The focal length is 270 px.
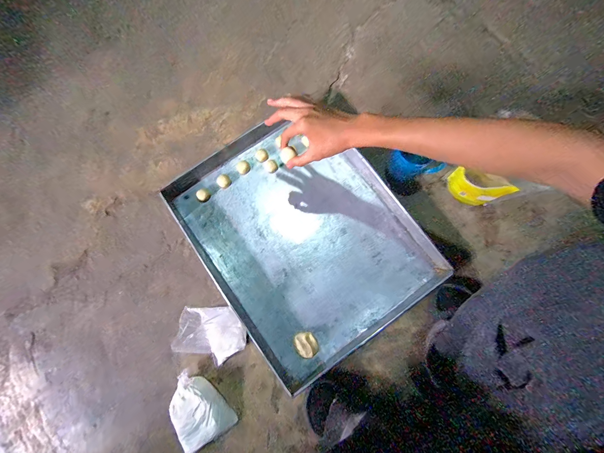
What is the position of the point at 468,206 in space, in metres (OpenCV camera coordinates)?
(0.374, -0.044, 0.603)

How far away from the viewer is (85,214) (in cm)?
61.7

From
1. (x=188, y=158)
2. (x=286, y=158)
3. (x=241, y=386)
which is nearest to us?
(x=286, y=158)

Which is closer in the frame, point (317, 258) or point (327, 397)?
point (327, 397)

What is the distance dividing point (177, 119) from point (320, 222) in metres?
0.44

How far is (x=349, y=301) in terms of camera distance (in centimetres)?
58.1

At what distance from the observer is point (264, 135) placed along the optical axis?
642 millimetres

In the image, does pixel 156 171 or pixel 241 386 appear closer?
pixel 241 386

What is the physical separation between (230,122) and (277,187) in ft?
0.67

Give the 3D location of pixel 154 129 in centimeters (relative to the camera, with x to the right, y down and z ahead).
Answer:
(-36.8, -24.2, 66.6)

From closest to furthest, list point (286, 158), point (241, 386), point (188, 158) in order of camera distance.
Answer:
point (286, 158) → point (241, 386) → point (188, 158)

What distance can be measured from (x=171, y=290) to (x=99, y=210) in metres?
0.25

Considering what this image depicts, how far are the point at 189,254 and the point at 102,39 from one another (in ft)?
1.92

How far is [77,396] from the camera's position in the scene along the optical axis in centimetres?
54.2

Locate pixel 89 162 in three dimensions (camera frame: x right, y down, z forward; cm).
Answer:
(-52.2, -15.8, 65.6)

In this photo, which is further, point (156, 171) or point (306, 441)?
point (156, 171)

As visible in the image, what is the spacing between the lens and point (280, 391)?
0.54 metres

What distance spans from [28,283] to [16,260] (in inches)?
2.48

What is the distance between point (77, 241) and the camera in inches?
23.77

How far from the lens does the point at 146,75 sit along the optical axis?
0.70 metres

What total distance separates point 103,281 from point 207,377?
312mm

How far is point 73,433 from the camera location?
0.53 m

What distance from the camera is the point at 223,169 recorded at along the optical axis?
2.079 ft
